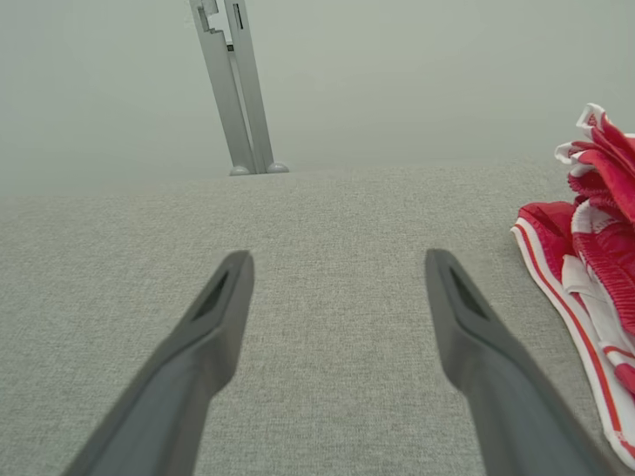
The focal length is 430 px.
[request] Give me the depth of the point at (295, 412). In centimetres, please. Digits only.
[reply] 22.3
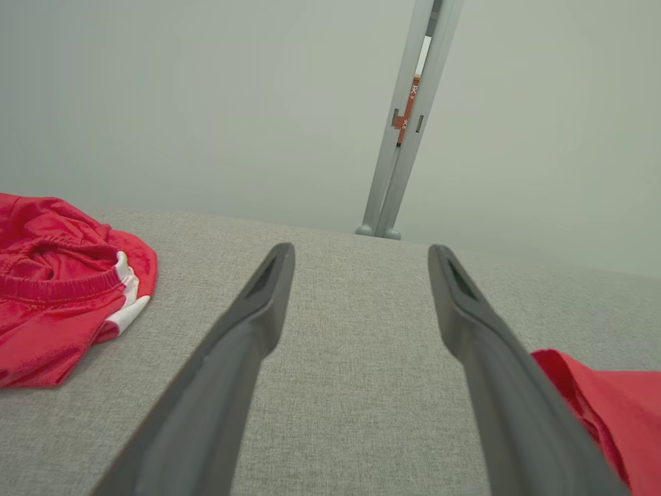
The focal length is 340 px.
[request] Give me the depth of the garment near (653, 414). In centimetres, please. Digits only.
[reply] 20.4
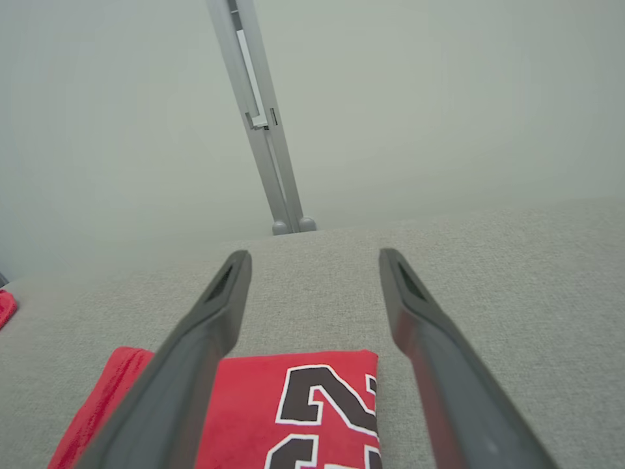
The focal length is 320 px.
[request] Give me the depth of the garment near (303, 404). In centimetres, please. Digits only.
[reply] 20.6
